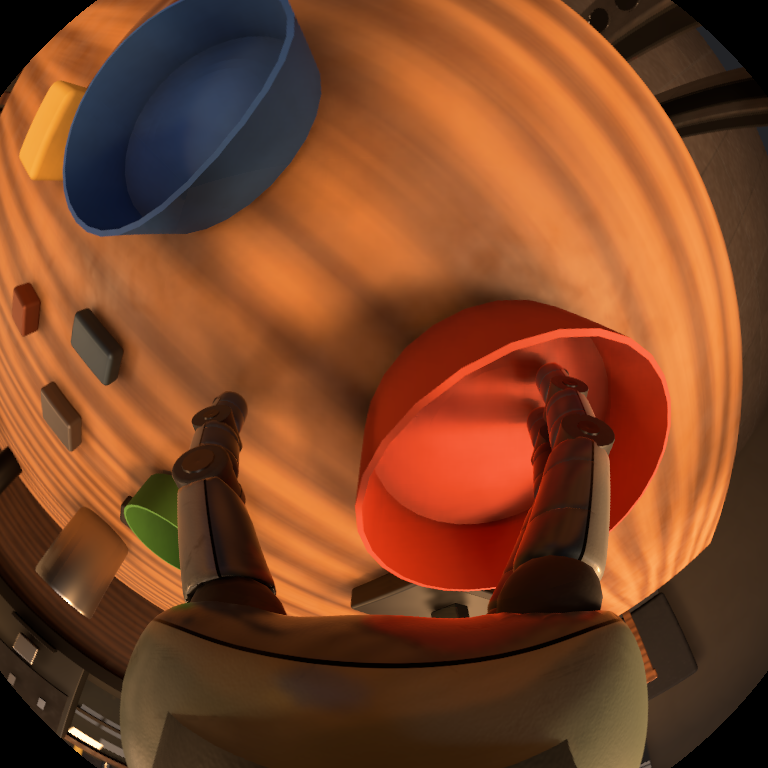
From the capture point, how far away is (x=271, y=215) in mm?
105

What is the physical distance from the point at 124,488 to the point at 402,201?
0.326 meters

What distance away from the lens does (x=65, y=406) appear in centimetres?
14.1

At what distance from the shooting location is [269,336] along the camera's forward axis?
128 millimetres

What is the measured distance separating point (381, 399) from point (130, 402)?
0.584 feet

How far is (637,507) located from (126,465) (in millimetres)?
479

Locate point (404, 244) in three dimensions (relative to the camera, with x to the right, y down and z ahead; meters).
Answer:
(0.009, -0.058, 0.111)

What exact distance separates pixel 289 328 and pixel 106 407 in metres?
0.177

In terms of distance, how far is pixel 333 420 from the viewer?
14.6cm

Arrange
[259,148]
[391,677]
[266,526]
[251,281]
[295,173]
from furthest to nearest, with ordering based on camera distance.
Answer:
[266,526] > [251,281] > [295,173] > [259,148] > [391,677]

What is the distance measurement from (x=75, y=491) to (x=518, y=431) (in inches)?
20.20

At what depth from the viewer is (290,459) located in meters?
0.158

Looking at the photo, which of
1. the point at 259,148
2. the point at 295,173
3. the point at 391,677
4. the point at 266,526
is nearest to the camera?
the point at 391,677

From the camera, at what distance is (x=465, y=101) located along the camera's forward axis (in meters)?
0.080

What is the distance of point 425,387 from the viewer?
0.270 feet

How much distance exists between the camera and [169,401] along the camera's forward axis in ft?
0.473

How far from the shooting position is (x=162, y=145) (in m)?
0.079

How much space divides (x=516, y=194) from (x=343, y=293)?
0.090 metres

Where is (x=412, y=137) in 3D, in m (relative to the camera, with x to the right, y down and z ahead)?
(0.012, -0.104, 0.090)

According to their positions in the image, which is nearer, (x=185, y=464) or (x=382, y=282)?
(x=185, y=464)

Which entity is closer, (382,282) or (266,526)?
(382,282)

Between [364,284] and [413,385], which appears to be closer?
[413,385]

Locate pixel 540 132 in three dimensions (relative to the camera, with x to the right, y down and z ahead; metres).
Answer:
(0.072, -0.116, 0.083)
